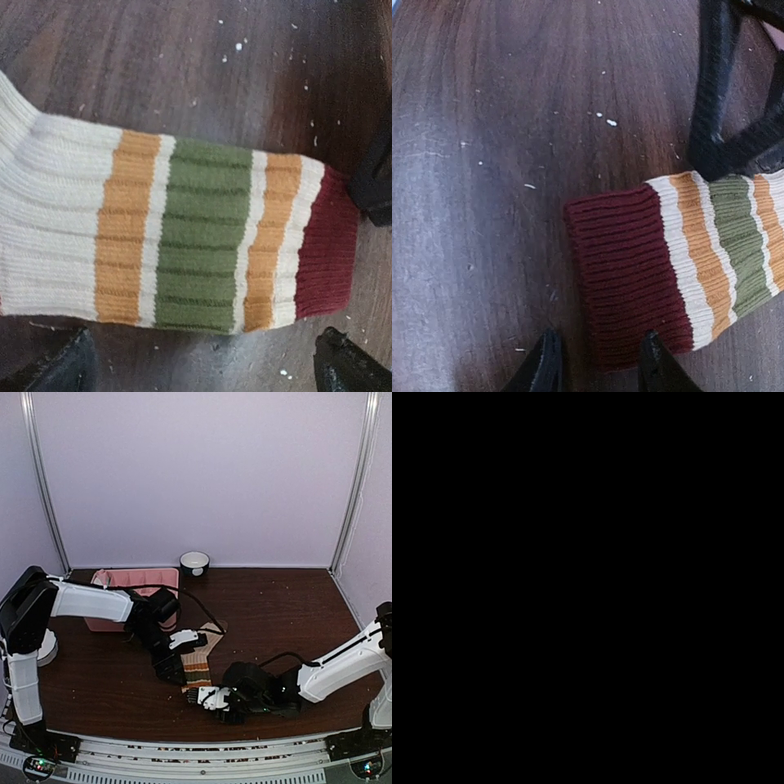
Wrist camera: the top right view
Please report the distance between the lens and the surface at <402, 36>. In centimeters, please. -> It's roughly 11.1 cm from the lens.
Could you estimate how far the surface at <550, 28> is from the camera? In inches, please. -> 5.5 in.
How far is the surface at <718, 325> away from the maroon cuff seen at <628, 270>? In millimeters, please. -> I'd say 51 mm.
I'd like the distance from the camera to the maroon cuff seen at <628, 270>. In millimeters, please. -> Roughly 107 mm.
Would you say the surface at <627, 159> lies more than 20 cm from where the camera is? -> No.
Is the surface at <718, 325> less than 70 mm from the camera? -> No.
